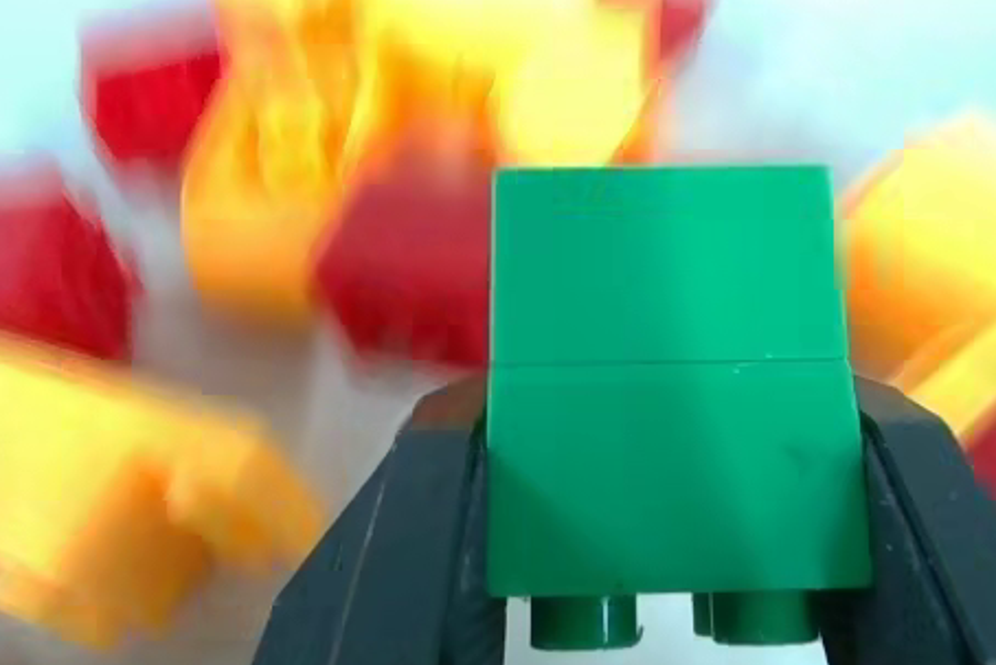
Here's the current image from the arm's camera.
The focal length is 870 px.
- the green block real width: 3.3 centimetres
